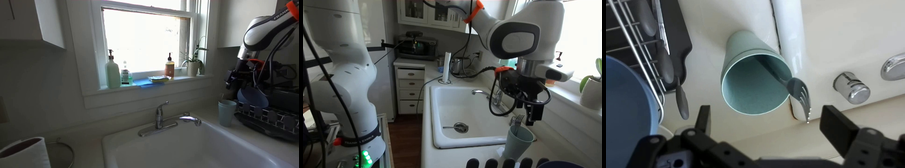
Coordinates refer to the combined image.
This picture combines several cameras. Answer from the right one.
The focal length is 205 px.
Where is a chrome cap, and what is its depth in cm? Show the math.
Location: (852, 89)
Edges: (844, 97), (859, 80)
Size in pixels = √((859 - 844)² + (97 - 80)²) = 23 px
Physical size ≈ 4.0 cm
Distance = focal length × physical size / size in pixels = 205 × 4.0 / 23 = 35.7 cm
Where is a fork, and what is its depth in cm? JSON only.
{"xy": [796, 88], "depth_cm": 24.0}
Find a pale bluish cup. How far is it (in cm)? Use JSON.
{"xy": [756, 89], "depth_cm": 30.2}
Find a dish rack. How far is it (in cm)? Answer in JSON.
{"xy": [627, 37], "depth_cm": 22.9}
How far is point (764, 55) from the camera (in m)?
0.31
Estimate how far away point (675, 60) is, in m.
0.35
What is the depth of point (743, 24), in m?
0.35
